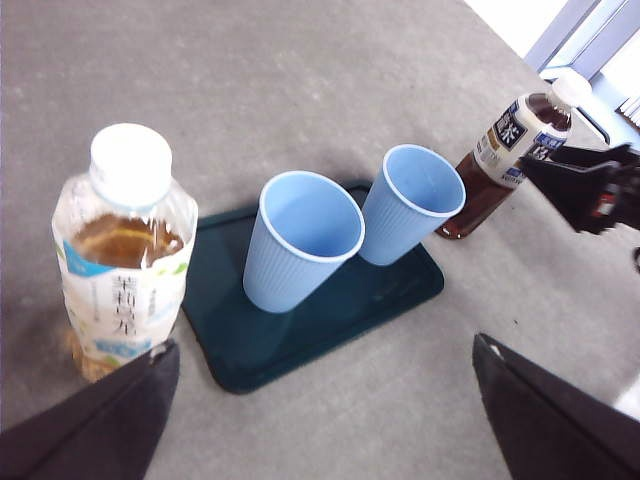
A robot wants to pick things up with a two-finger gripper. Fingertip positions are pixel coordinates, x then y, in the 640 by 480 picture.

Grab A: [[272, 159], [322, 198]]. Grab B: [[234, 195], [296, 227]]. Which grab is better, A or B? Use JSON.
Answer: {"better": "B", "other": "finger_hits_object"}

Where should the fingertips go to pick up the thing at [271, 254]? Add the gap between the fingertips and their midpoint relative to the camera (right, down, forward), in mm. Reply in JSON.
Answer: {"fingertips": [[253, 204], [351, 263]], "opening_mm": 90, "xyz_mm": [-20, -5, 357]}

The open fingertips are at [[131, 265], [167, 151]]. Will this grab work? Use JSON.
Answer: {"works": true}

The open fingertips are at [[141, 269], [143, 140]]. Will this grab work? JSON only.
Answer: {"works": true}

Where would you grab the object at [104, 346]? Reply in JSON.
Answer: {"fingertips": [[48, 203], [198, 214]]}

